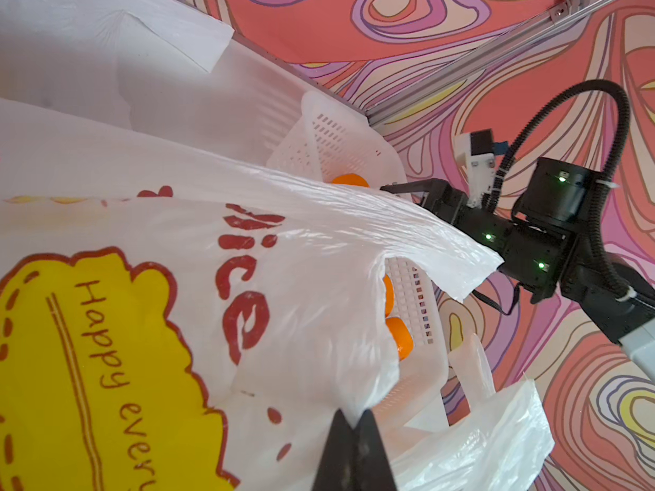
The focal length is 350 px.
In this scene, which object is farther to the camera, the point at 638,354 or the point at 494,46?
the point at 494,46

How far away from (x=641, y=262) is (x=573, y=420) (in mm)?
300

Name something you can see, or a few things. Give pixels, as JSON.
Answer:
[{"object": "open bag", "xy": [169, 249]}, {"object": "plastic bag", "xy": [60, 167]}]

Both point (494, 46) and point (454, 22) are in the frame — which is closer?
point (454, 22)

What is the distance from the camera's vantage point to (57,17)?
0.284 metres

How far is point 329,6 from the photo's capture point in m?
0.522

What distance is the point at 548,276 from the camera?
363 mm

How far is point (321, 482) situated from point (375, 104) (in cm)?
85.1

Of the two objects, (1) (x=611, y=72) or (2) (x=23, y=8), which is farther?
(1) (x=611, y=72)

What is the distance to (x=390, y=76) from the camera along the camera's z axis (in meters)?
0.734

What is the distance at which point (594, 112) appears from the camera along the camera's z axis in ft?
2.030

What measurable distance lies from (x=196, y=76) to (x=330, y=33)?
27.5 centimetres

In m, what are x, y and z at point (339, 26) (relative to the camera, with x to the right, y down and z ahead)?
(0.021, -0.337, 0.567)

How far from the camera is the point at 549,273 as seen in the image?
0.362m

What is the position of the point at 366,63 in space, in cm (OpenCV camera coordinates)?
(7.8, -33.3, 67.4)

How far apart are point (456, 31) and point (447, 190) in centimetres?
42.5

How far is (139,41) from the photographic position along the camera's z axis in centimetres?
35.4

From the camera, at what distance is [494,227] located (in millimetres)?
392
